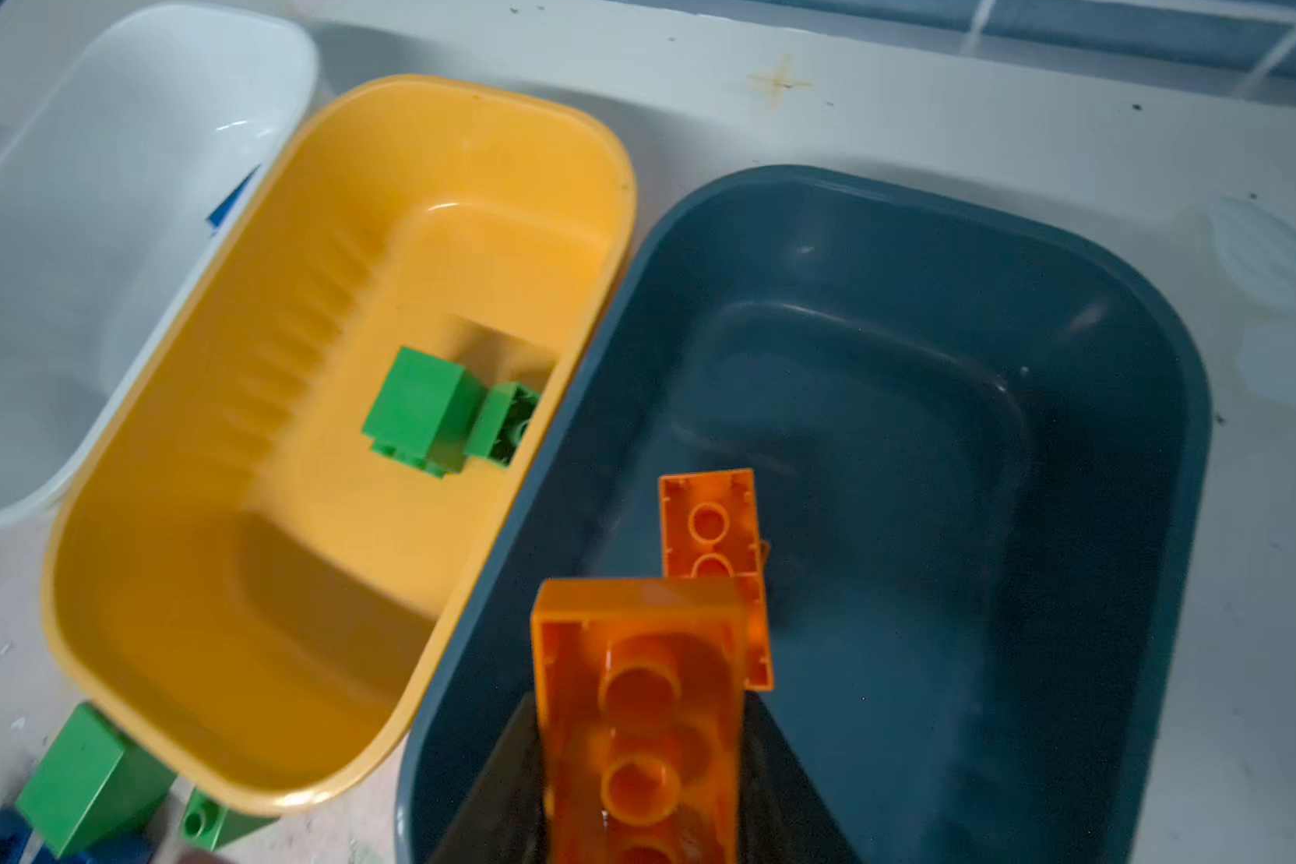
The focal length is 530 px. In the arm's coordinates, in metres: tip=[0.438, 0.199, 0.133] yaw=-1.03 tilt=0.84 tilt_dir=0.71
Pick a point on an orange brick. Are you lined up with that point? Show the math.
Orange brick: pixel (598, 625)
Spot straight below the gripper: (628, 719)
Offset right in the picture ≈ 0.003 m
Offset up in the picture ≈ 0.015 m
Picture right, in the arm's axes = (cos(yaw), sin(yaw)) = (cos(-1.03), sin(-1.03)) = (0.515, -0.857)
Picture up, in the arm's axes = (-sin(yaw), cos(yaw)) = (0.857, 0.515)
Move = offset right · picture right + offset up · picture up = 0.003 · (0.515, -0.857) + 0.015 · (0.857, 0.515) = (0.014, 0.005) m
Goal = tip + move = (0.438, 0.199) + (0.014, 0.005) = (0.452, 0.204) m
Distance to move = √(0.014² + 0.005²) = 0.015 m
Lined up (within 0.02 m)? 0.015 < 0.02, so yes
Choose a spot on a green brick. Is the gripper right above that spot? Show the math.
Green brick: pixel (94, 794)
Spot straight below the gripper: (628, 719)
Offset right in the picture ≈ -0.223 m
Offset up in the picture ≈ -0.039 m
Picture right, in the arm's axes = (cos(yaw), sin(yaw)) = (cos(-1.03), sin(-1.03)) = (0.515, -0.857)
Picture up, in the arm's axes = (-sin(yaw), cos(yaw)) = (0.857, 0.515)
Move = offset right · picture right + offset up · picture up = -0.223 · (0.515, -0.857) + (-0.039) · (0.857, 0.515) = (-0.148, 0.171) m
Goal = tip + move = (0.438, 0.199) + (-0.148, 0.171) = (0.290, 0.370) m
Distance to move = √((-0.148)² + 0.171²) = 0.226 m
Lined up (within 0.02 m)? 0.226 ≥ 0.02, so no
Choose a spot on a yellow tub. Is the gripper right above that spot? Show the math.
Yellow tub: pixel (265, 566)
Spot straight below the gripper: (628, 719)
Offset right in the picture ≈ -0.191 m
Offset up in the picture ≈ 0.040 m
Picture right, in the arm's axes = (cos(yaw), sin(yaw)) = (cos(-1.03), sin(-1.03)) = (0.515, -0.857)
Picture up, in the arm's axes = (-sin(yaw), cos(yaw)) = (0.857, 0.515)
Move = offset right · picture right + offset up · picture up = -0.191 · (0.515, -0.857) + 0.040 · (0.857, 0.515) = (-0.064, 0.184) m
Goal = tip + move = (0.438, 0.199) + (-0.064, 0.184) = (0.374, 0.383) m
Distance to move = √((-0.064)² + 0.184²) = 0.195 m
Lined up (within 0.02 m)? 0.195 ≥ 0.02, so no
